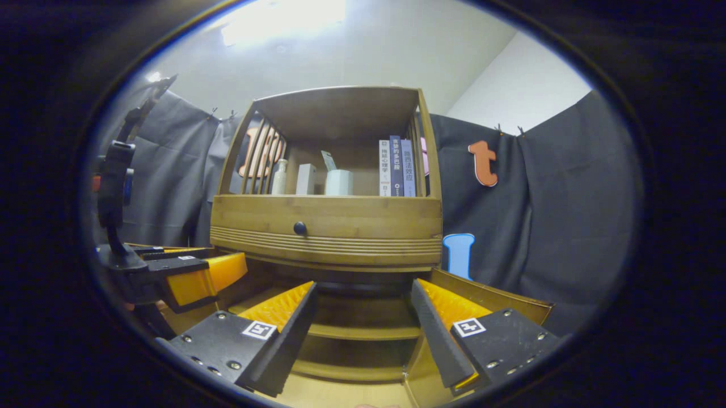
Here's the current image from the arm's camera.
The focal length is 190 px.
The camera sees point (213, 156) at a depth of 28 in.
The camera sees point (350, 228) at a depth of 13 in.
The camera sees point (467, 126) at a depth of 36 in.
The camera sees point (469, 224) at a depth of 30 in.
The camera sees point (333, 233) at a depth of 13 in.
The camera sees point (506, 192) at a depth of 30 in.
